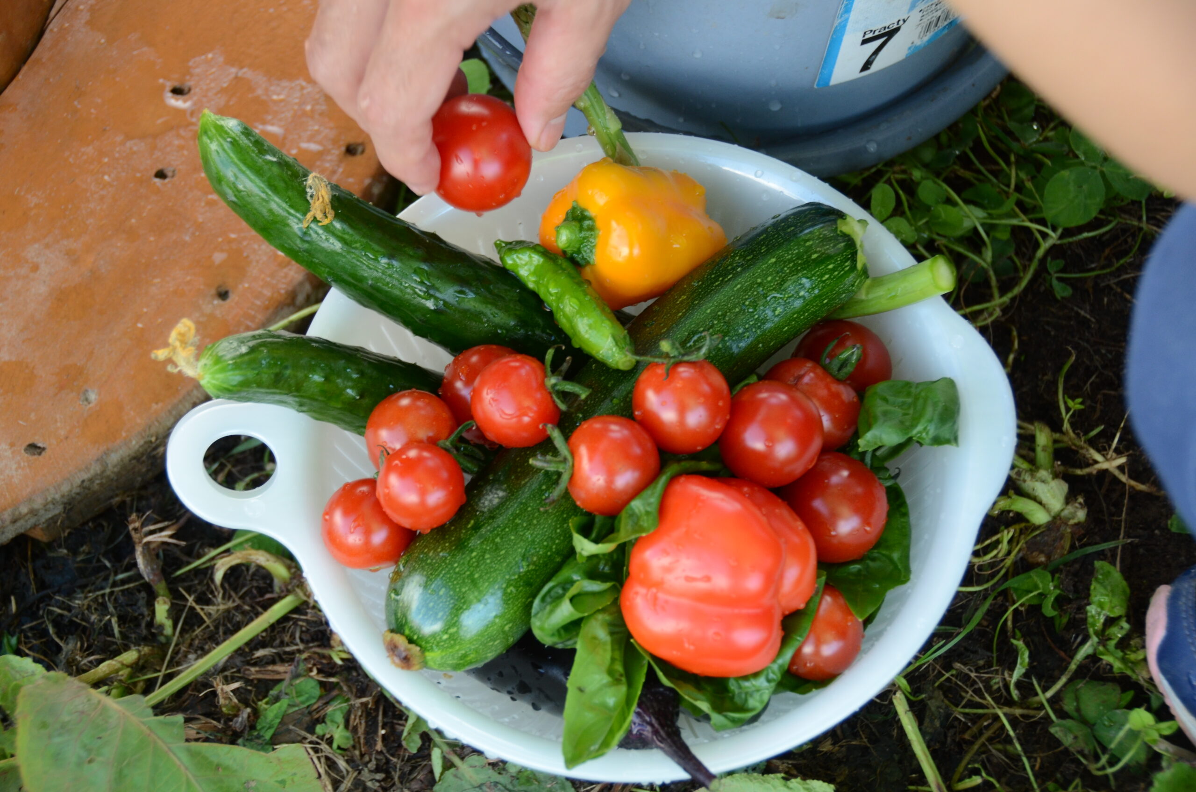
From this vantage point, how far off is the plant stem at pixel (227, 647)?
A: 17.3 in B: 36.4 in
A: 17.3 in
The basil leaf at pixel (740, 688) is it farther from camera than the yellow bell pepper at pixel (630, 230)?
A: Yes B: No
B: No
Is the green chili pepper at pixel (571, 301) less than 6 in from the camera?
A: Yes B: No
B: No
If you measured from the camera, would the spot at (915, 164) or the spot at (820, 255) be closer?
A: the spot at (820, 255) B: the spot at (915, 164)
A: the spot at (820, 255)
